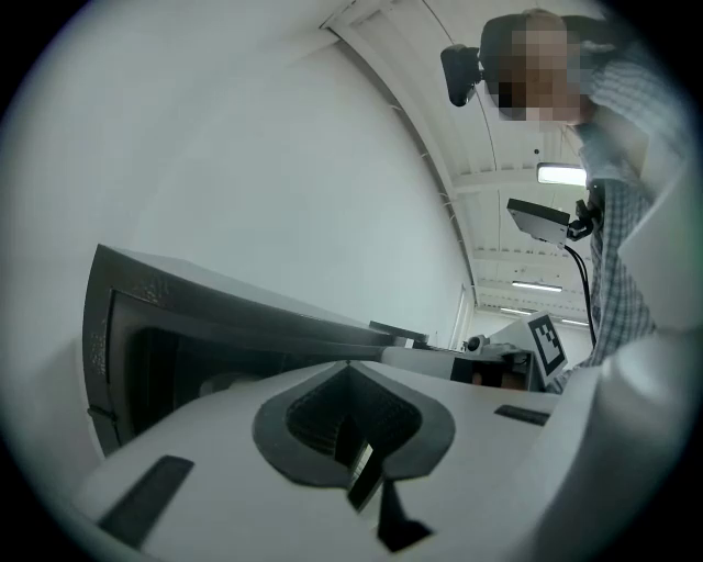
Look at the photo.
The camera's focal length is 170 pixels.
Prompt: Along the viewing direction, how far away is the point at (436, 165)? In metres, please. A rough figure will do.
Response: Looks like 1.32 metres.

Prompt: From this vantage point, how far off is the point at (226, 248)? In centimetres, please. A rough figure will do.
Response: Looks like 41 centimetres.

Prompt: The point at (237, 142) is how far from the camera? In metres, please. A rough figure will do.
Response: Around 0.37 metres.

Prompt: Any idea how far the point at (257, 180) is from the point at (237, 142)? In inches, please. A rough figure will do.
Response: roughly 6 inches

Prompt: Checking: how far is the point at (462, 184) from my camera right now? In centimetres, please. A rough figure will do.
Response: 145 centimetres or so.

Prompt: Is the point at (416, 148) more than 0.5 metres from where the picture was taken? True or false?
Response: true

